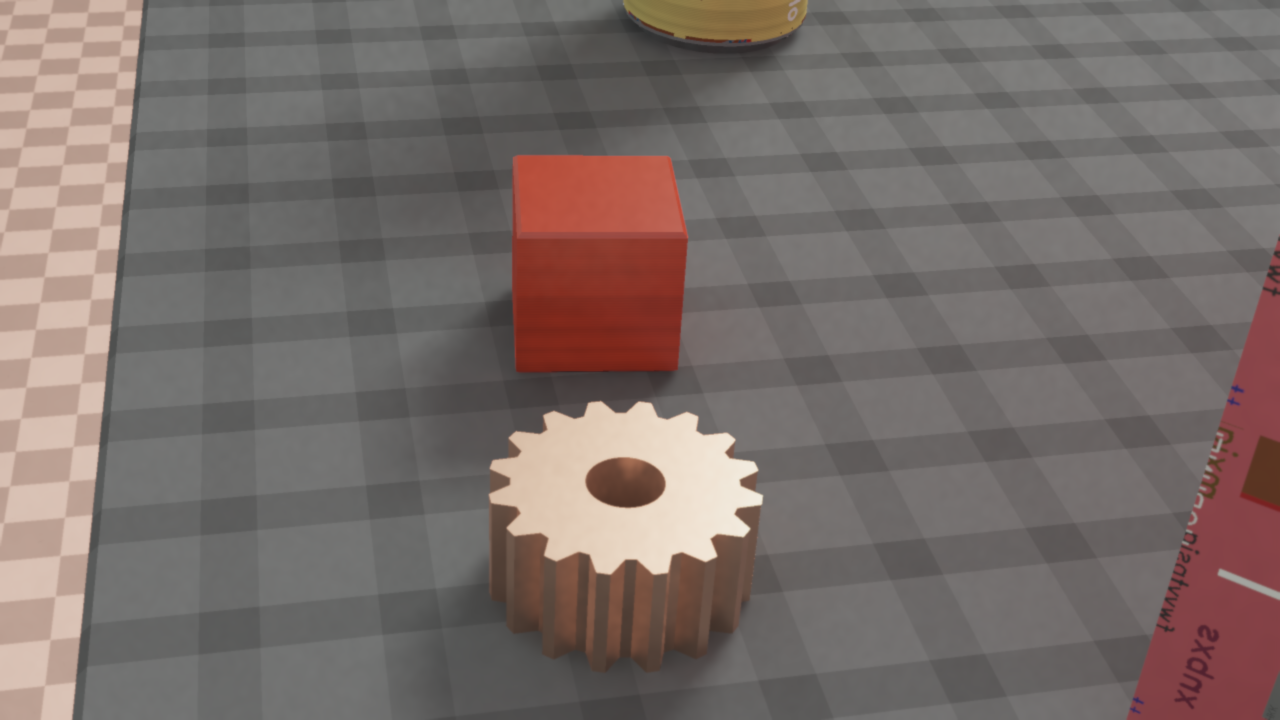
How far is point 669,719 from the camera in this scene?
25.4 centimetres

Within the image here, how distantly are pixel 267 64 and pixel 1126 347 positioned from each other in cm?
23.6

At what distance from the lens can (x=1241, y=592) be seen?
22.6cm

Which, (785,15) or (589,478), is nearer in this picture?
(589,478)

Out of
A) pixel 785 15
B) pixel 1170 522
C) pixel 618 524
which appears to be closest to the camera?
pixel 618 524

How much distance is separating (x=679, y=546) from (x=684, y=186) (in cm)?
15.7

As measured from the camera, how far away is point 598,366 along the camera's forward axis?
32.8 cm

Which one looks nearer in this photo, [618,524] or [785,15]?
[618,524]

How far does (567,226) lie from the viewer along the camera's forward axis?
31.3 centimetres

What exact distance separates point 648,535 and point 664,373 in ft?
0.255

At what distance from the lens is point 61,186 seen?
1932 millimetres

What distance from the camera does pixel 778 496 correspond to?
0.301m

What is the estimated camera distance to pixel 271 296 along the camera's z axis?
347 millimetres

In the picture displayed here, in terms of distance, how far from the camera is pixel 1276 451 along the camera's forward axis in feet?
0.699

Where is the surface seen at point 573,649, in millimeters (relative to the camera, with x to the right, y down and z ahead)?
(-11, 47, 265)

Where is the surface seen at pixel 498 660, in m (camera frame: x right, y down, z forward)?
(-0.023, 0.048, 0.263)
